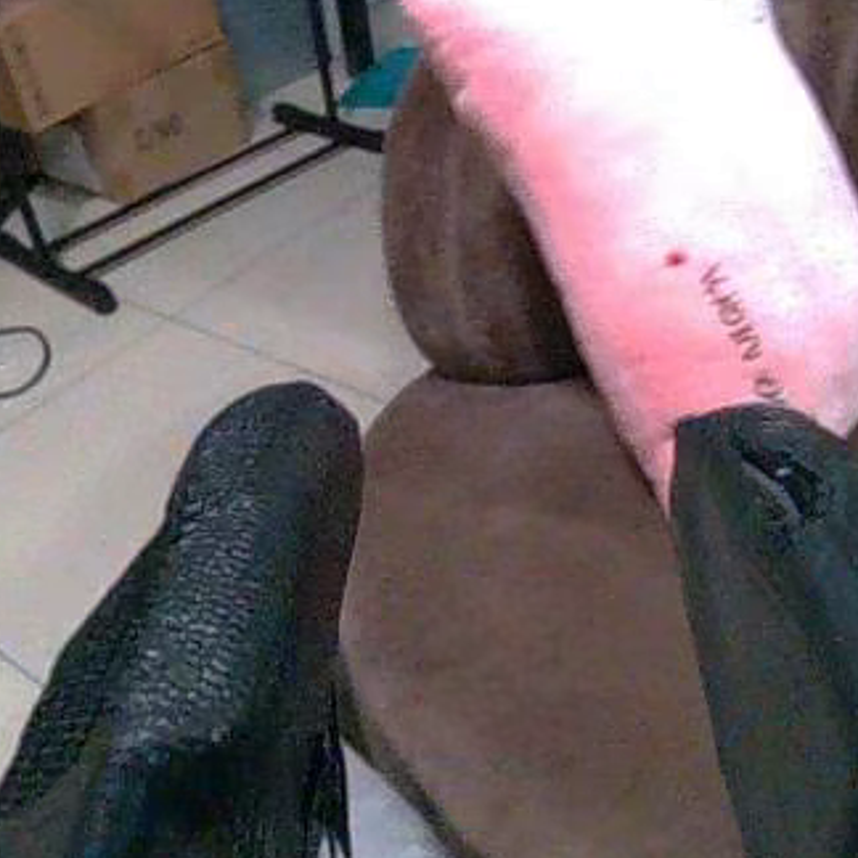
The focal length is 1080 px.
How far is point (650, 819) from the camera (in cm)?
52.1
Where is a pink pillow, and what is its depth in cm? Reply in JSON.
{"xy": [663, 178], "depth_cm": 59.8}
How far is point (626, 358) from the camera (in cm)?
61.4
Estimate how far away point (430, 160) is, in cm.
75.4
